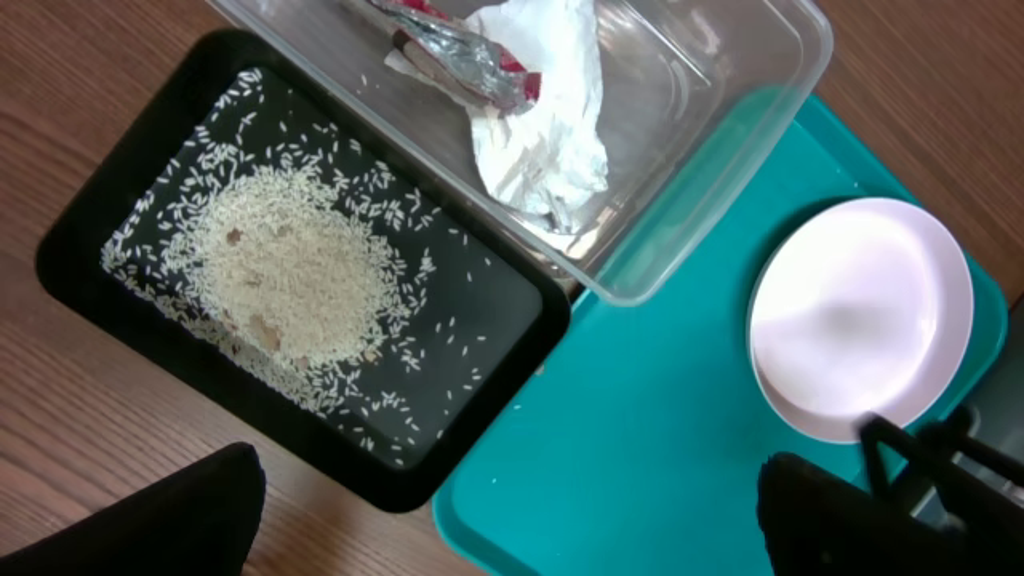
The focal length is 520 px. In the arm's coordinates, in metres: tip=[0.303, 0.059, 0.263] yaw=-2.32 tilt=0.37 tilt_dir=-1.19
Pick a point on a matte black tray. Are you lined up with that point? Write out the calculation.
Matte black tray: pixel (509, 306)
Spot straight below the gripper: (449, 289)
Offset right in the picture ≈ 0.041 m
Offset up in the picture ≈ -0.012 m
Picture right, in the arm's axes = (cos(yaw), sin(yaw)) = (cos(-2.32), sin(-2.32)) = (-0.681, -0.732)
Picture up, in the arm's axes = (-sin(yaw), cos(yaw)) = (0.732, -0.681)
Move = offset right · picture right + offset up · picture up = 0.041 · (-0.681, -0.732) + (-0.012) · (0.732, -0.681) = (-0.037, -0.022) m
New position = tip + move = (0.303, 0.059) + (-0.037, -0.022) = (0.266, 0.037) m
Distance to move = √((-0.037)² + (-0.022)²) = 0.043 m
Lined up (within 0.02 m)? 0.043 ≥ 0.02, so no
